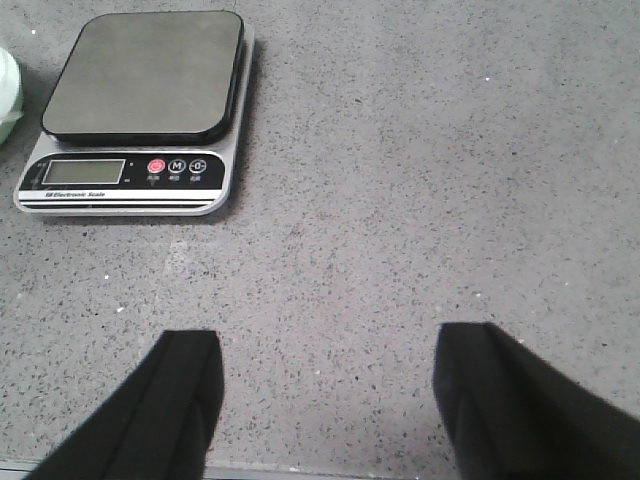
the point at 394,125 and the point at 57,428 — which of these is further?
the point at 394,125

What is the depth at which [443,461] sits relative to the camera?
0.820ft

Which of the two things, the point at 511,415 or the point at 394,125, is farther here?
the point at 394,125

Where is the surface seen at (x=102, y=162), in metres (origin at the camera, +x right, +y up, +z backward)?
(-0.151, 0.046, -0.348)

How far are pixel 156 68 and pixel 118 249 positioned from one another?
146mm

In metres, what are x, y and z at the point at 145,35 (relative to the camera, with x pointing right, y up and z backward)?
(-0.139, 0.157, -0.404)

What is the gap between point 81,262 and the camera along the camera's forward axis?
33.0cm

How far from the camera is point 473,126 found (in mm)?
377

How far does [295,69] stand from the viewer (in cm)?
42.6

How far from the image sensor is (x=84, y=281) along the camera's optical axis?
12.64 inches

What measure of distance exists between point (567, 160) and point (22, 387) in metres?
0.380

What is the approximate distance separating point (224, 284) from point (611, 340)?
0.229 metres

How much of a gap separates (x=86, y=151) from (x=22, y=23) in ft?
0.772

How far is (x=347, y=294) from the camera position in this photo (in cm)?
30.5

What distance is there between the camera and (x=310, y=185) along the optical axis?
13.95 inches

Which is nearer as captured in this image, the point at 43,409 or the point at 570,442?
the point at 570,442

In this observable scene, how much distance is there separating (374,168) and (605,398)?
0.653 ft

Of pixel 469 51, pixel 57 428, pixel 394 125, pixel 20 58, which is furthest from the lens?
pixel 20 58

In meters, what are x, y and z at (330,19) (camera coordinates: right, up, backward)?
(0.013, 0.195, -0.463)

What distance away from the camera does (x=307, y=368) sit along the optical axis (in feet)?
0.921

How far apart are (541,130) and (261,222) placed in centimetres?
22.0

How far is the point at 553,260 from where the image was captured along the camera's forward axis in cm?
31.0

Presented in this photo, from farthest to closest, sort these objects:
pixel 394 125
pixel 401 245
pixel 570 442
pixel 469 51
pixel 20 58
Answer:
1. pixel 20 58
2. pixel 469 51
3. pixel 394 125
4. pixel 401 245
5. pixel 570 442
